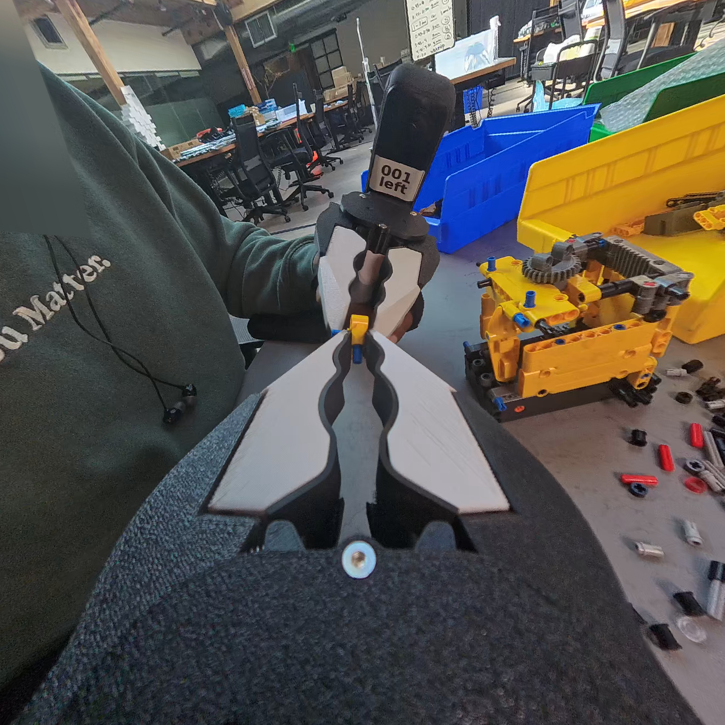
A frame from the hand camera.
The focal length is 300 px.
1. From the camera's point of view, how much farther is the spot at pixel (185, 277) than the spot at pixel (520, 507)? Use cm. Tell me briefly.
The spot at pixel (185, 277) is 23.8 centimetres farther back.
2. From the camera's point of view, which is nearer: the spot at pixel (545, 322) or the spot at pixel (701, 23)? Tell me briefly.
The closer one is the spot at pixel (545, 322).
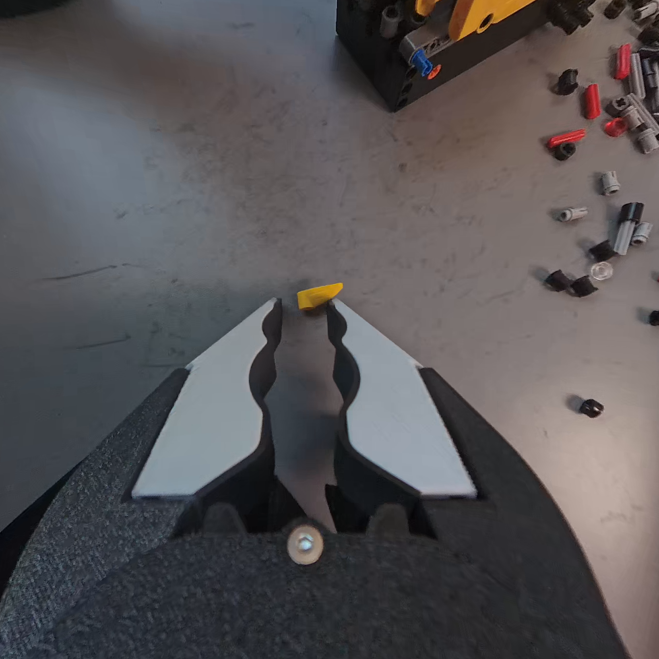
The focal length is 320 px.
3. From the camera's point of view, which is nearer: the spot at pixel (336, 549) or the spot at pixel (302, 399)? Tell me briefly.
The closer one is the spot at pixel (336, 549).
